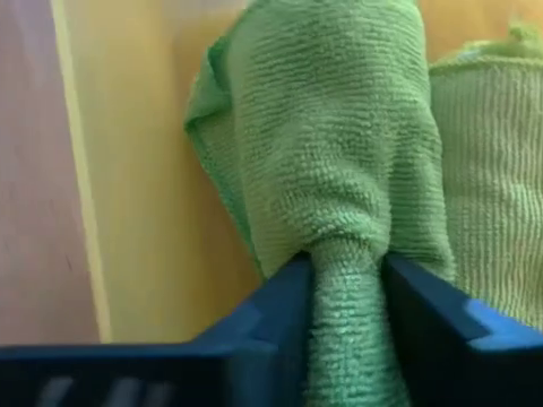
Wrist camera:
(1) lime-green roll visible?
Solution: Yes
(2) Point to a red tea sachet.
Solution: I can't spot any red tea sachet.
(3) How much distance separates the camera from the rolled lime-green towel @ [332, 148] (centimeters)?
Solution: 10 centimeters
